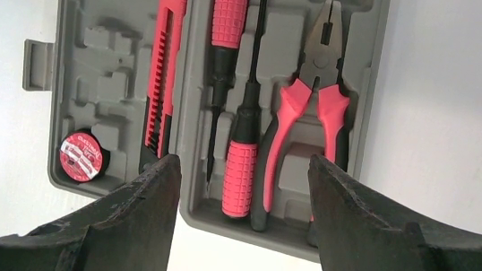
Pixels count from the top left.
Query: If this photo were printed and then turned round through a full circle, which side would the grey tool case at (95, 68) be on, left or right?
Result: left
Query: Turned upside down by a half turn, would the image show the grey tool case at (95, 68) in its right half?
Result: yes
